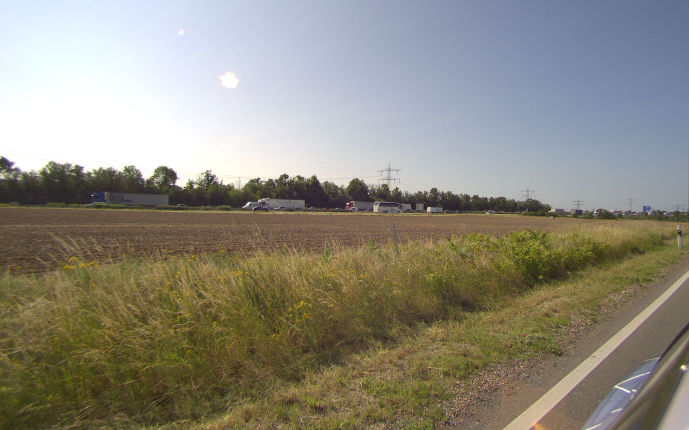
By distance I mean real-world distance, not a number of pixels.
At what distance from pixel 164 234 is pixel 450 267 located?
12.6 meters

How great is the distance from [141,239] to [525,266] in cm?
1239

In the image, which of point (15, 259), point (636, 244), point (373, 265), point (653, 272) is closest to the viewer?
point (373, 265)

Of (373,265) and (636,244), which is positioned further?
(636,244)

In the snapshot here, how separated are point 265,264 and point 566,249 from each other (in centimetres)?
901

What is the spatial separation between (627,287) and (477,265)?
3119 mm

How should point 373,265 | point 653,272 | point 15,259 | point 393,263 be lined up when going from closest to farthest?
point 393,263 < point 373,265 < point 15,259 < point 653,272

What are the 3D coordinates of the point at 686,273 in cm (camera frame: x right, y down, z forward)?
(885, 154, 910)

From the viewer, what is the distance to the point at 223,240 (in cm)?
1333

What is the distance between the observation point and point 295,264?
6417 mm

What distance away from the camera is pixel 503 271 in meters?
8.39

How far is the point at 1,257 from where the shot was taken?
8.03 m

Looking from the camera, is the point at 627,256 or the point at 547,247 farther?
the point at 627,256

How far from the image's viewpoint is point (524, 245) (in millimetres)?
9078

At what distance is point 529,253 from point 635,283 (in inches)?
82.7

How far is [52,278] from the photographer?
14.6 feet

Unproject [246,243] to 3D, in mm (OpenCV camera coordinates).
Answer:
(-3287, 1115, 12517)

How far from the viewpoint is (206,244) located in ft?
38.9

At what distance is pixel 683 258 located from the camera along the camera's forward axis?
1221 cm

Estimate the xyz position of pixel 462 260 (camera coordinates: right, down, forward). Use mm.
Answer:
(2756, 1075, 8036)

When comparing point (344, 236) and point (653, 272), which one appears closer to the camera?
point (653, 272)

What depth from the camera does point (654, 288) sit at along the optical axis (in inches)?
284

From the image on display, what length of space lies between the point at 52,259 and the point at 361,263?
276 inches
